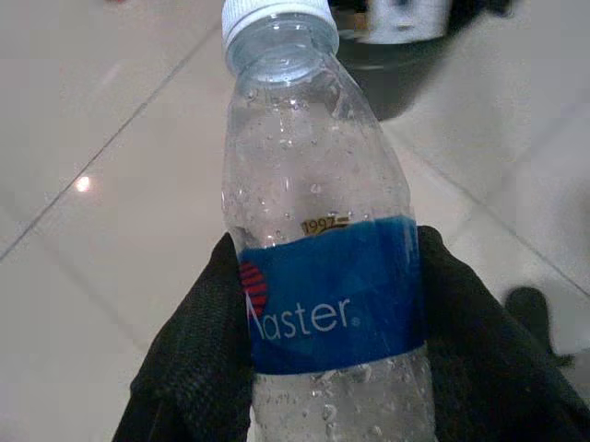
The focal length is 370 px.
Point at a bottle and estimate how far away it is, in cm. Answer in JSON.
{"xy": [320, 223], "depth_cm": 7.4}
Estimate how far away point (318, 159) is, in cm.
8.2
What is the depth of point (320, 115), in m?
0.085
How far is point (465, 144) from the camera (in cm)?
58.7
